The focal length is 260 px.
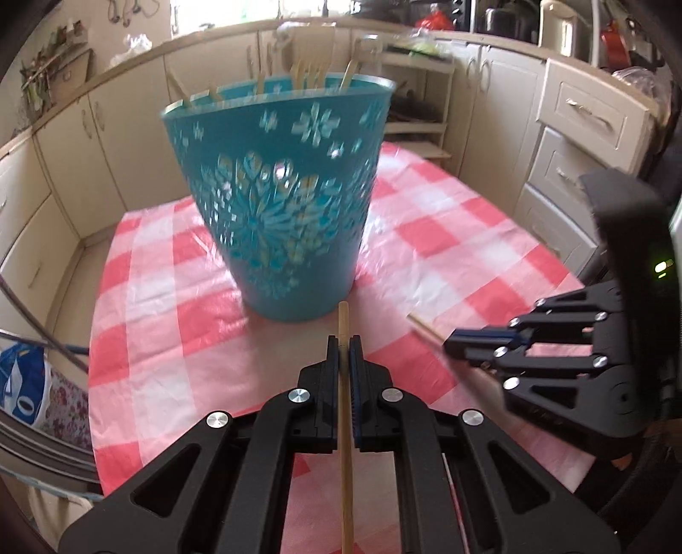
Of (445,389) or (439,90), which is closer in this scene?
(445,389)

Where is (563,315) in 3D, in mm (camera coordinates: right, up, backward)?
(140, -24, -118)

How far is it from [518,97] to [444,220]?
29.99 inches

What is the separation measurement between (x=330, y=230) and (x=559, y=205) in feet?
2.801

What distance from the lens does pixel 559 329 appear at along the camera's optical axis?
11.8 centimetres

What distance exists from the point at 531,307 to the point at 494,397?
0.349 feet

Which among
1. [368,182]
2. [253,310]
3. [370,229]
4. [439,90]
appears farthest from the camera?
[439,90]

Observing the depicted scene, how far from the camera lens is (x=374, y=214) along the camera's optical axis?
0.961 feet

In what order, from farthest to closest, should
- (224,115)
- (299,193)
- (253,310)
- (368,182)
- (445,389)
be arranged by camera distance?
(253,310) > (445,389) > (368,182) > (299,193) > (224,115)

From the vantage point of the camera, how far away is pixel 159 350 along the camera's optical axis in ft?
0.564

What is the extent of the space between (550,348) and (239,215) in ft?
0.853

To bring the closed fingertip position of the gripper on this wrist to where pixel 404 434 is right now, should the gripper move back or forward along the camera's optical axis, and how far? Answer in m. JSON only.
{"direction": "back", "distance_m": 0.071}

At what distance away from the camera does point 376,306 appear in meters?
0.210

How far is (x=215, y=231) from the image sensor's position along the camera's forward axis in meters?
0.137

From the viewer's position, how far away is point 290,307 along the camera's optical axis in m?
0.182

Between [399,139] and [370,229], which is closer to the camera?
[370,229]

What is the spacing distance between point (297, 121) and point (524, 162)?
0.930 meters

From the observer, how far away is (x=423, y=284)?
0.225 meters

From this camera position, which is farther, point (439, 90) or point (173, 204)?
point (439, 90)

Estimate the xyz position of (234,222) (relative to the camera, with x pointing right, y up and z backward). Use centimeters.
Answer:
(-5.3, 2.8, -12.3)

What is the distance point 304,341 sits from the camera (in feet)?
0.618

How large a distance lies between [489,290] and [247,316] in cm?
21.6

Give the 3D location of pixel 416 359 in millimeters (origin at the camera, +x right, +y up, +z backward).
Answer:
(56, -59, -178)

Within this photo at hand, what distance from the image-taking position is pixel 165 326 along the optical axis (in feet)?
0.615

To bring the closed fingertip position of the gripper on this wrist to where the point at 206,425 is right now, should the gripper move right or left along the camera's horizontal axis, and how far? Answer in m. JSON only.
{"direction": "left", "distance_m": 0.038}

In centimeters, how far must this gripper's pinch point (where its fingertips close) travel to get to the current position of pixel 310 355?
5.8

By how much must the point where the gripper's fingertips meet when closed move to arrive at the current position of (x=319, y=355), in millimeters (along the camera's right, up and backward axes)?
(-14, -21, -50)
